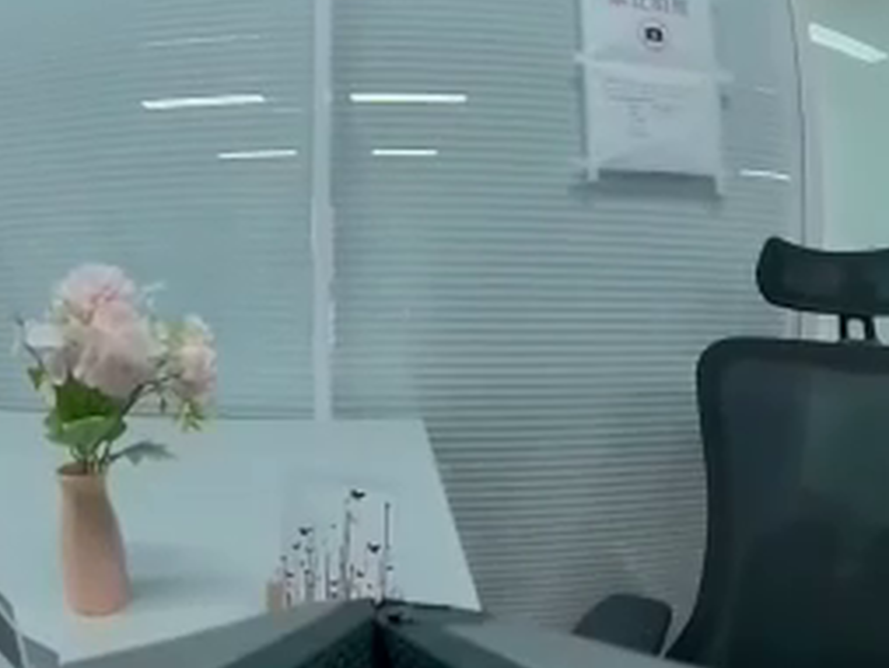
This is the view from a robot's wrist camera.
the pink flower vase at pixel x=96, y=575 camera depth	16in
